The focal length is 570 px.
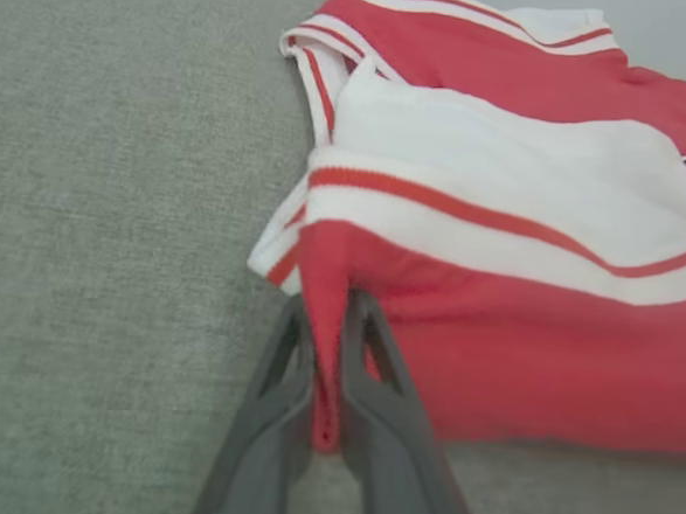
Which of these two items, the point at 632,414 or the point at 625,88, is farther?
the point at 625,88

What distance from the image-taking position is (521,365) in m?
0.13

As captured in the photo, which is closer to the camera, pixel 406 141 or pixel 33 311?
pixel 33 311

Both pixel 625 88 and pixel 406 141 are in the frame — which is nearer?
pixel 406 141

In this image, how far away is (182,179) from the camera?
161 millimetres

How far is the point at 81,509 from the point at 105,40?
0.532 ft

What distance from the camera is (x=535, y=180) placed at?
18.2cm

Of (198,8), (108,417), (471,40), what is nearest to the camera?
(108,417)

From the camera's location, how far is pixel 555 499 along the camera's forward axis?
130 millimetres

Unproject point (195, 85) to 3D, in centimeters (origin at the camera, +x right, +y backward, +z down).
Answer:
(-5.0, -19.4, -5.8)

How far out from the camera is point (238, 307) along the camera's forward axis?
13.7cm

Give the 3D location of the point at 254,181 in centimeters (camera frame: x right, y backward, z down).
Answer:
(-2.6, -16.8, -2.2)

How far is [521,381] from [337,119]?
0.10 meters

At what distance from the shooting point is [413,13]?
0.27 m

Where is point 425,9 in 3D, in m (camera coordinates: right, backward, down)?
(0.039, -0.274, -0.116)

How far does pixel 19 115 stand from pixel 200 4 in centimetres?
11.1

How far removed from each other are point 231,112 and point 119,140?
0.04 m

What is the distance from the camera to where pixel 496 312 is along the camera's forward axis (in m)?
0.13

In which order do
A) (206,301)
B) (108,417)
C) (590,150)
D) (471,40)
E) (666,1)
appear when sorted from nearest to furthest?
1. (108,417)
2. (206,301)
3. (590,150)
4. (471,40)
5. (666,1)

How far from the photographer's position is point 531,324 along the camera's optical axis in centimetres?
13.3

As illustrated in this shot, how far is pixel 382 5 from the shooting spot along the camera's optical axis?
10.65 inches

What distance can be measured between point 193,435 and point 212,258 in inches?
1.88

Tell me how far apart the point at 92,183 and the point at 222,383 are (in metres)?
0.07
